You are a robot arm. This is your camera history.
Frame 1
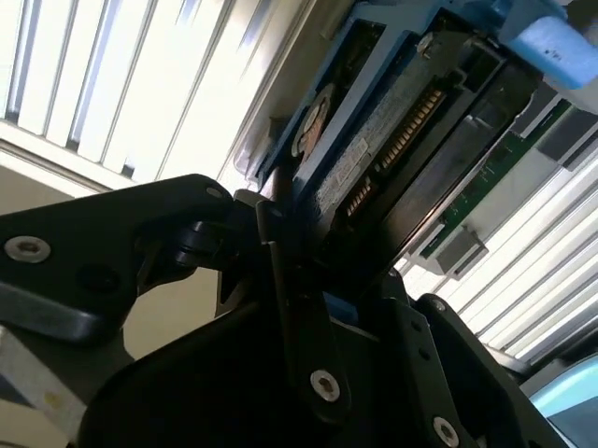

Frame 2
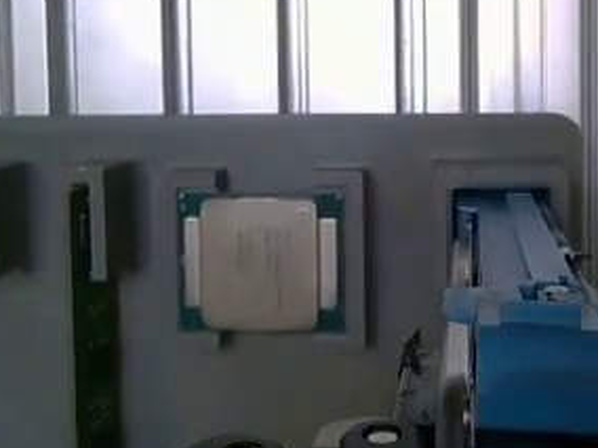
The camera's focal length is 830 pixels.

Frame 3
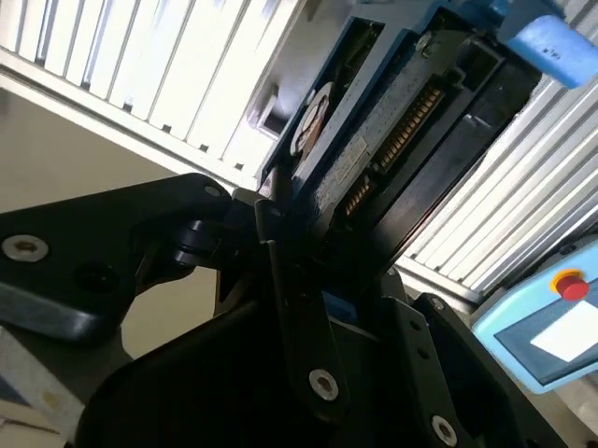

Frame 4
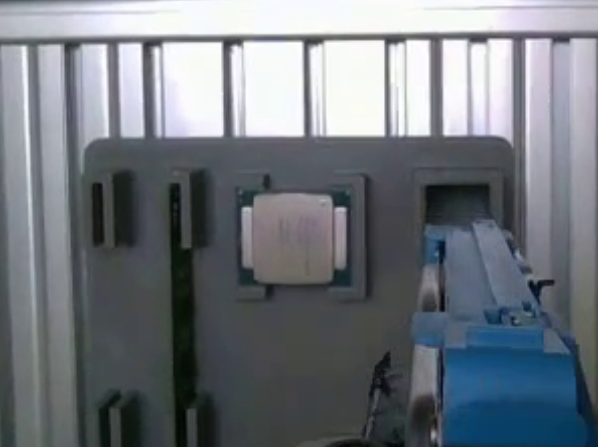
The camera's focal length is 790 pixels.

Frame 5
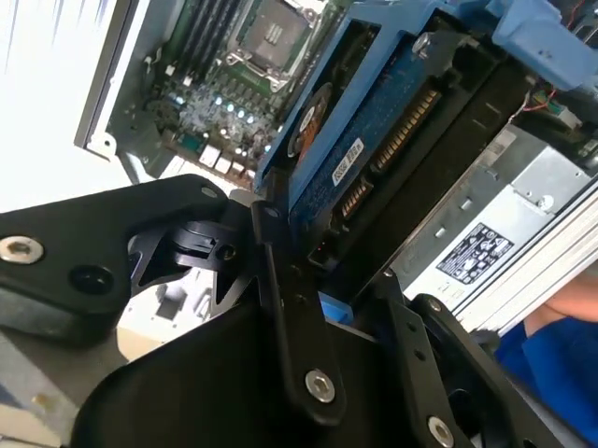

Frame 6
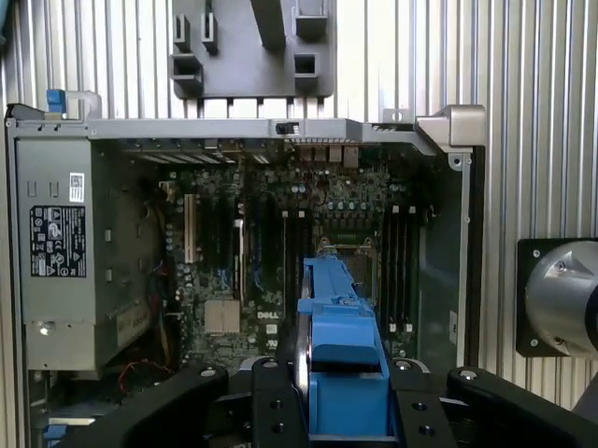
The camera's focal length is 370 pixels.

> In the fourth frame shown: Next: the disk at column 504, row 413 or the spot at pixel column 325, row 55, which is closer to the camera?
disk at column 504, row 413
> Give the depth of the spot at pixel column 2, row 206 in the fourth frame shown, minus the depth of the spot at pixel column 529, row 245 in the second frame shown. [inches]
10.0
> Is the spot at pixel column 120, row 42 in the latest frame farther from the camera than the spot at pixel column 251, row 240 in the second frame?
Yep
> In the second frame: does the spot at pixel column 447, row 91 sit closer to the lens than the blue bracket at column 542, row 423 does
Nope
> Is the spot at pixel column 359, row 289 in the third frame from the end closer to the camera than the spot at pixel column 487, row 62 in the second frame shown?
Nope
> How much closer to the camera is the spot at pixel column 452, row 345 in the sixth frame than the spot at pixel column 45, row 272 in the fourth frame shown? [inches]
2.5
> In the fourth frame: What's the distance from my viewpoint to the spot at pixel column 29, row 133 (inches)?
16.1
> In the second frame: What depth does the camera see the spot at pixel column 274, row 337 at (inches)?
11.3
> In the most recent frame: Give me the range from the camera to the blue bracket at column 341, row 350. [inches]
3.9
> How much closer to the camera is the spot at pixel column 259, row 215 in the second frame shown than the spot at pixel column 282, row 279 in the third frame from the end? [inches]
4.3
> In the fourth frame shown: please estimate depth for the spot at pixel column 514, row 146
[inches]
14.6
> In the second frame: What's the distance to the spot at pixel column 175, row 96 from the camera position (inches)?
11.4
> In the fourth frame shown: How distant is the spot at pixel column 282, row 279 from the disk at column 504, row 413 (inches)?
10.8
